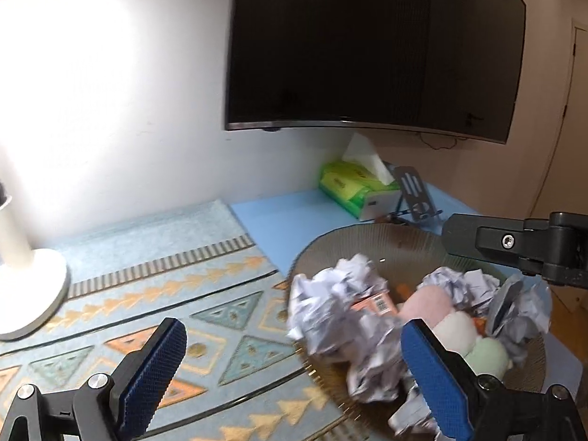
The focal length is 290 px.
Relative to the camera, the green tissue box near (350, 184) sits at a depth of 19.2 inches.
